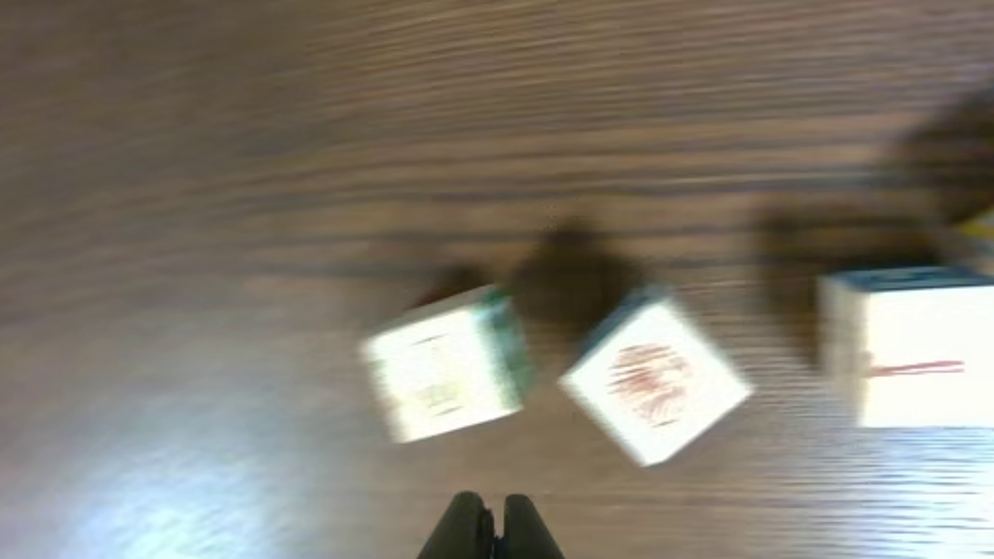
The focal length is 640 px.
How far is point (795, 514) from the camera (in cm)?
17.8
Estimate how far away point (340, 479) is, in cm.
20.7
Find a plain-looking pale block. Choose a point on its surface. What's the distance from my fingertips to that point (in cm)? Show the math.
Where the fingertips would meet: pixel (487, 526), depth: about 9.5 cm
Plain-looking pale block: pixel (653, 381), depth: about 14.9 cm
Forward = object depth - fingertip depth = 14.9 - 9.5 = 5.4 cm
Right of the fingertips: about 3.9 cm
Down from the fingertips: about -1.4 cm
Total distance = sqrt(forward^2 + right^2 + down^2) = sqrt(5.4^2 + 3.9^2 + (-1.4)^2) = 6.8 cm
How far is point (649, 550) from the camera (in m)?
0.189
